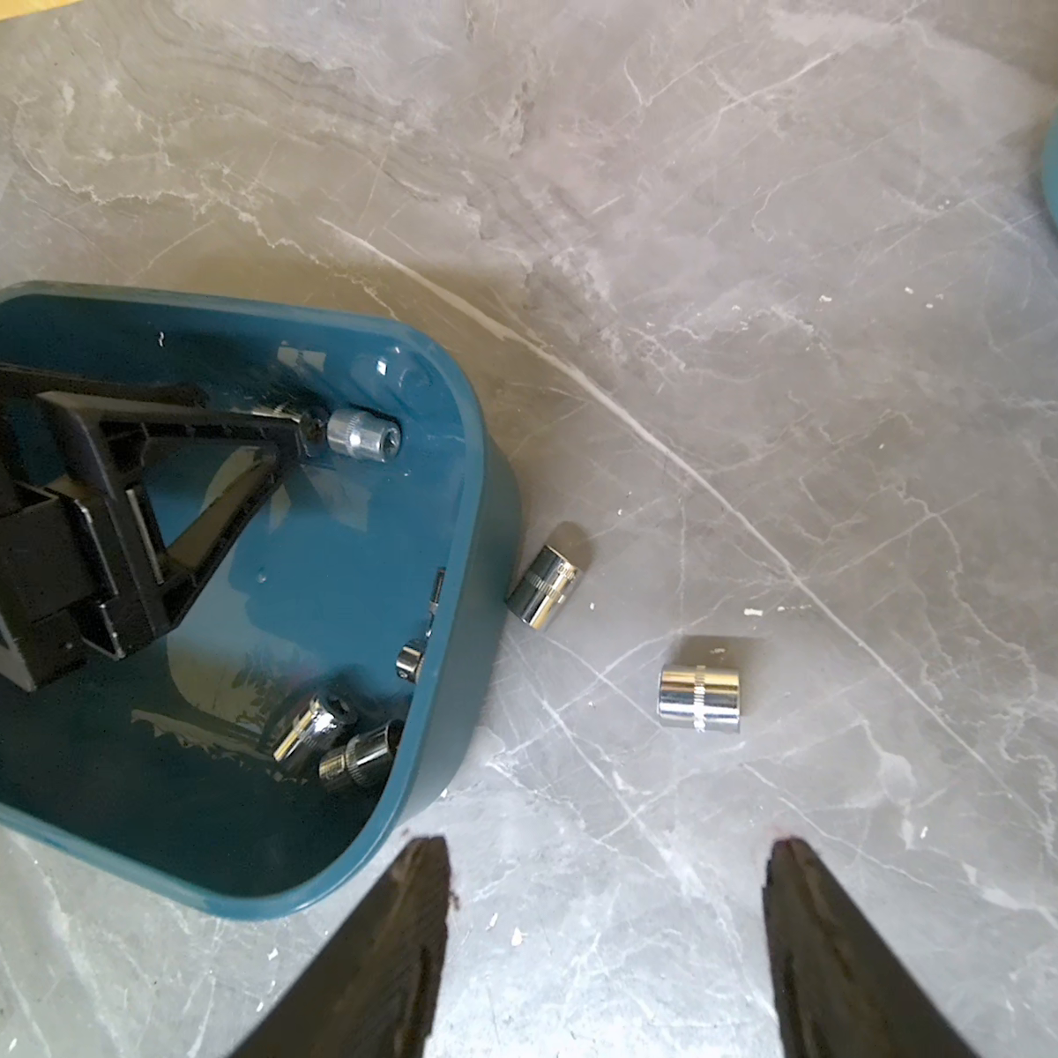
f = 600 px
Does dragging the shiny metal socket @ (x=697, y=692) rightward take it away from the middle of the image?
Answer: yes
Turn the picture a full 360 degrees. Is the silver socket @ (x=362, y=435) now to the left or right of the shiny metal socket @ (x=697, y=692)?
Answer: left
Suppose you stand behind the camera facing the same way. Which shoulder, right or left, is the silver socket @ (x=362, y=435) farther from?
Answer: right
